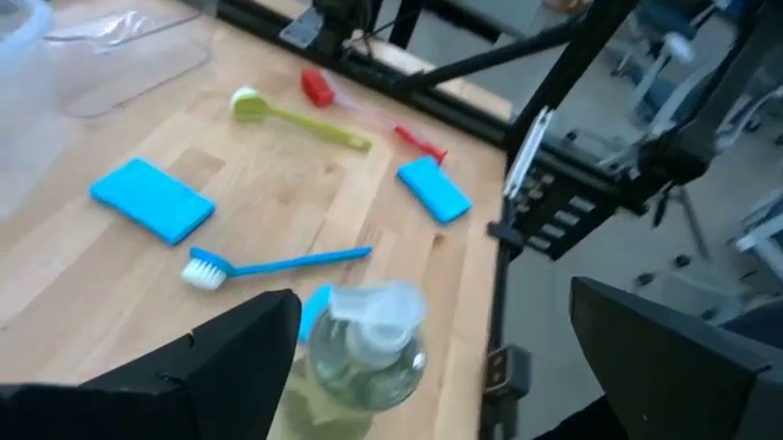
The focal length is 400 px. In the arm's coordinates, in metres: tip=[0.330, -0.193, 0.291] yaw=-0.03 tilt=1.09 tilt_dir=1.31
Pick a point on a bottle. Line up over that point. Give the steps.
Bottle: at (365, 312)
Spot straight below the gripper: (331, 394)
Offset right in the image: about -0.002 m
Offset up in the image: about 0.019 m
Image right, in the arm's axes = (cos(yaw), sin(yaw)) = (cos(-0.03), sin(-0.03)) = (1.000, -0.030)
Image up, in the arm's axes = (-sin(yaw), cos(yaw)) = (0.030, 1.000)
Move = offset right * image right + offset up * image up = -0.002 * (1.000, -0.030) + 0.019 * (0.030, 1.000) = (-0.001, 0.019) m
Target = tip + move = (0.330, -0.193) + (-0.001, 0.019) = (0.329, -0.174) m
Length of the move = sqrt((-0.001)^2 + 0.019^2) = 0.019 m
Lined up to begin with (within 0.02 m)? 0.019 < 0.02, so yes
